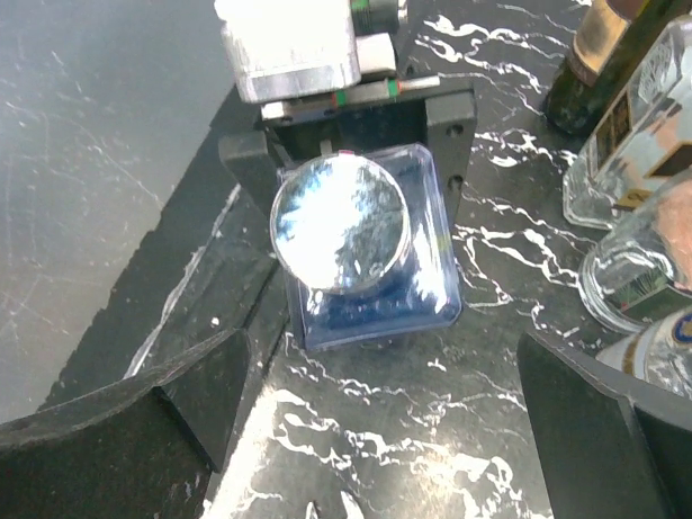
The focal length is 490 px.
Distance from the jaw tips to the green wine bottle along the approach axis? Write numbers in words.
Three hundred twenty-nine millimetres.
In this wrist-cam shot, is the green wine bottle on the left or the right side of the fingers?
Right.
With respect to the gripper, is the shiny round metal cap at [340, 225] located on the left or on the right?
Left.
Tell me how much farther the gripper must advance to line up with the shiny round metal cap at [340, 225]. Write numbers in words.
Eleven millimetres.
